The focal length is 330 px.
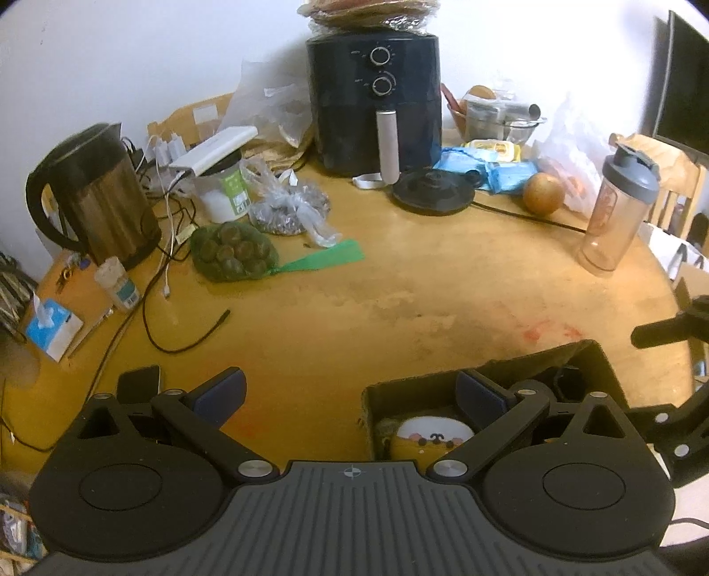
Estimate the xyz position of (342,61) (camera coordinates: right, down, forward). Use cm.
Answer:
(-1.3, -33.9, 38.5)

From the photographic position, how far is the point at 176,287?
1.282ft

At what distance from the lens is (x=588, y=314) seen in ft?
1.034

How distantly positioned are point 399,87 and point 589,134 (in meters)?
0.331

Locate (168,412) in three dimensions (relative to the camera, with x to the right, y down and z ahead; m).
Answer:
(-0.051, 0.031, 0.079)

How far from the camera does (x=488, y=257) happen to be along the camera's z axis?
15.14 inches

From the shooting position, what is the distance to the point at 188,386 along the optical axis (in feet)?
0.978

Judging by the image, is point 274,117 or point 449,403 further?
point 274,117

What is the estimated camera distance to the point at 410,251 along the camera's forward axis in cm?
40.2

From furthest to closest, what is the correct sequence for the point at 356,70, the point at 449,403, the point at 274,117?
the point at 274,117 > the point at 356,70 > the point at 449,403

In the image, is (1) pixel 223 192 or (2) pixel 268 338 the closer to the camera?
(2) pixel 268 338

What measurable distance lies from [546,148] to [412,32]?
0.935 ft

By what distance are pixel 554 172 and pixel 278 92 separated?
53.5cm

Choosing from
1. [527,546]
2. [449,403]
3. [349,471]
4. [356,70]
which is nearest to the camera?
[527,546]

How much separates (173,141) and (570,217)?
76.7 centimetres

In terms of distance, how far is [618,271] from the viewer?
0.352 meters

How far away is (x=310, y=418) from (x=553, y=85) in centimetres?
93.4

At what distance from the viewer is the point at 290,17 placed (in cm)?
53.0

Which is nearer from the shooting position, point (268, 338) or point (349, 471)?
point (349, 471)

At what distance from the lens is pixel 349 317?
1.120 feet

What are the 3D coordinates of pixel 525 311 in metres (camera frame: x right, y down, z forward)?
(0.190, 0.013, 0.329)

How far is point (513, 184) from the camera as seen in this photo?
452mm

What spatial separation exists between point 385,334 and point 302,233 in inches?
7.73
